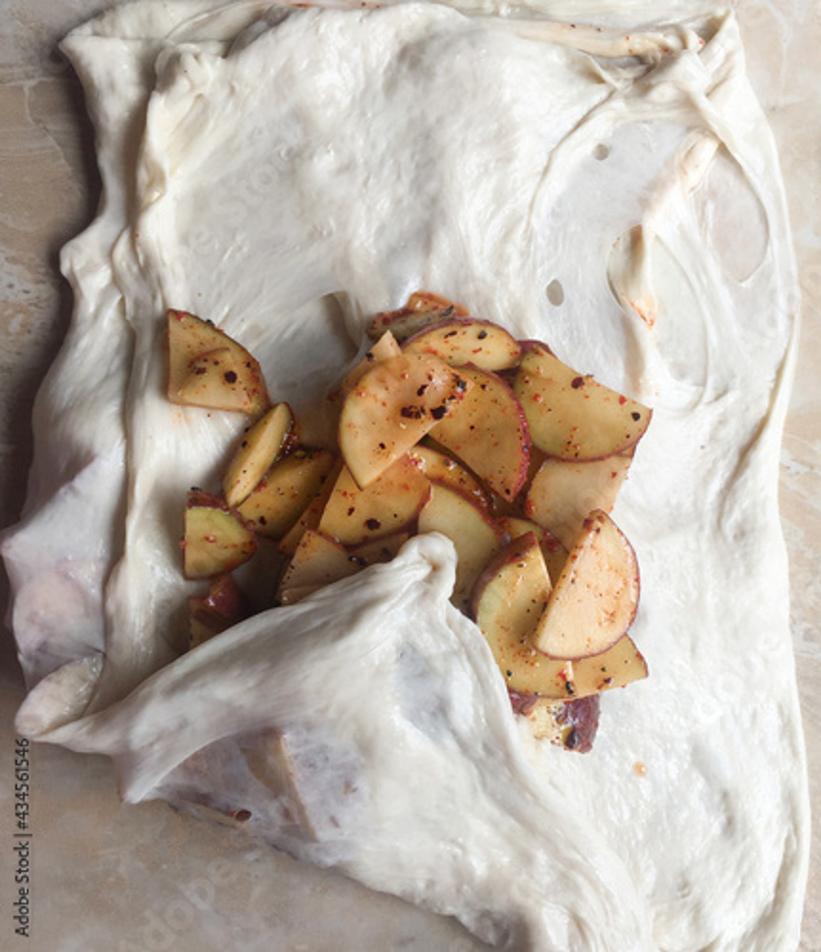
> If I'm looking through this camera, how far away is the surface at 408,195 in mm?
535 millimetres.
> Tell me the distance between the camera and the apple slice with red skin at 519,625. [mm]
491 millimetres.
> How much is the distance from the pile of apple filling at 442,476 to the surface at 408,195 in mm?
115 millimetres.
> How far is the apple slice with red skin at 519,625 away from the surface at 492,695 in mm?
26 millimetres.
